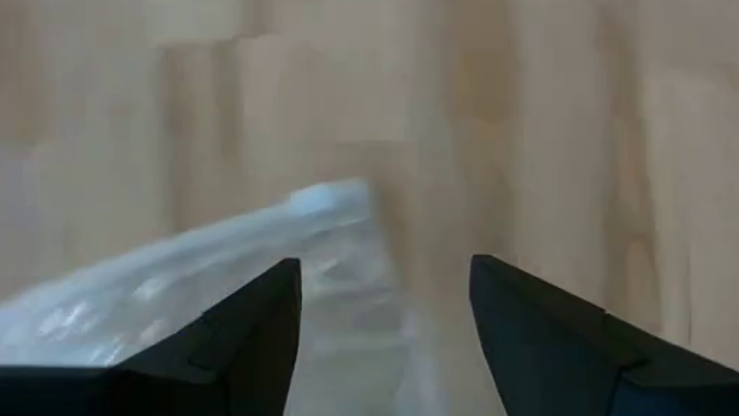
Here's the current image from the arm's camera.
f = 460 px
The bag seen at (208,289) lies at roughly 18 cm from the camera.
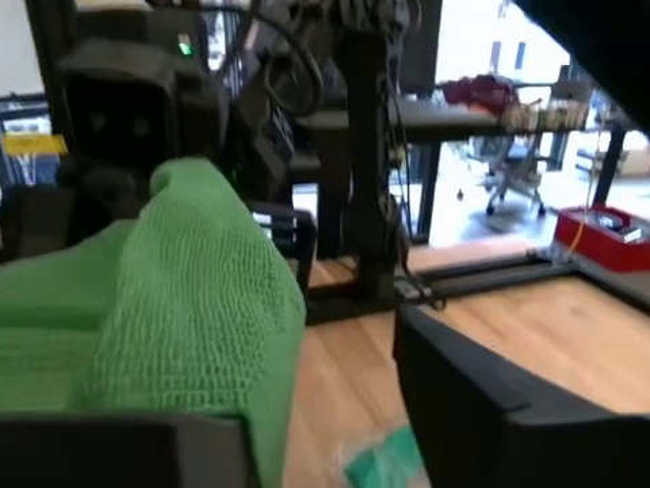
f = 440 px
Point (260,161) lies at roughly 29 cm from the camera.
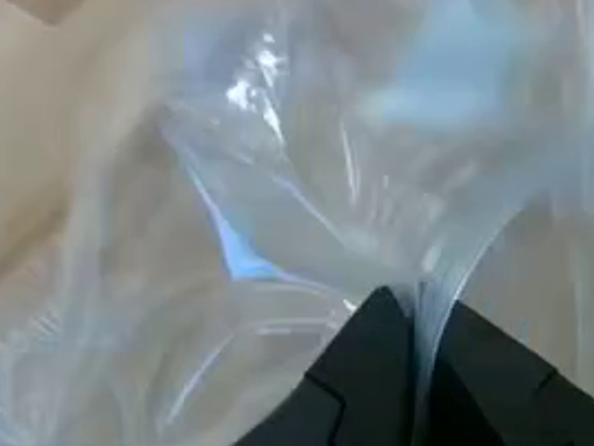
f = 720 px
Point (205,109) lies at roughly 27 cm from the camera.
